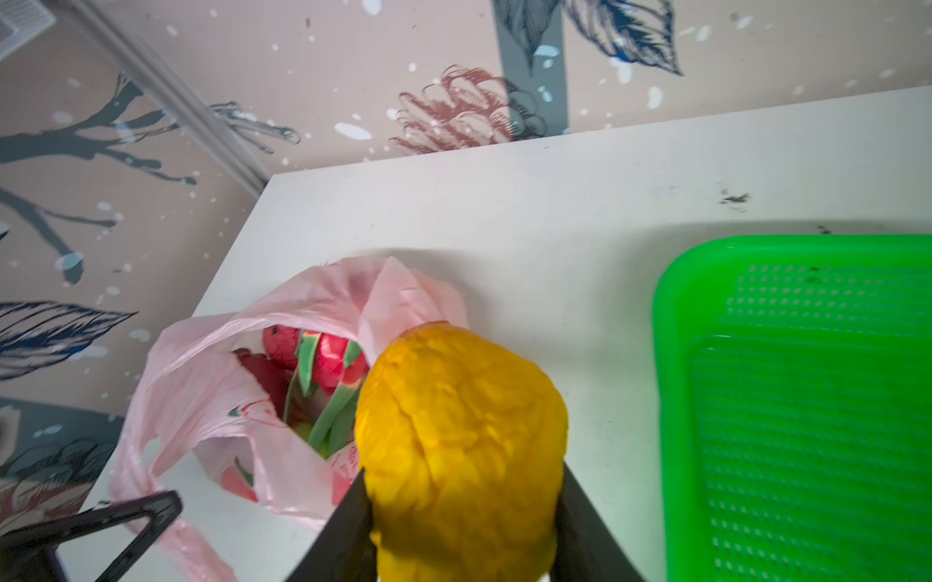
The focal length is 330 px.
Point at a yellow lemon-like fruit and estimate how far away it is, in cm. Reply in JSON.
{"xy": [461, 415], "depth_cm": 7.6}
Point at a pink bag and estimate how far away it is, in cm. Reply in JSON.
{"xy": [215, 384], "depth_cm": 26.2}
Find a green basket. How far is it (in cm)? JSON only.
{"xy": [794, 322], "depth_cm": 27.5}
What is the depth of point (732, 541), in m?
0.237
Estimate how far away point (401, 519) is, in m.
0.071
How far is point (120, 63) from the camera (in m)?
0.502
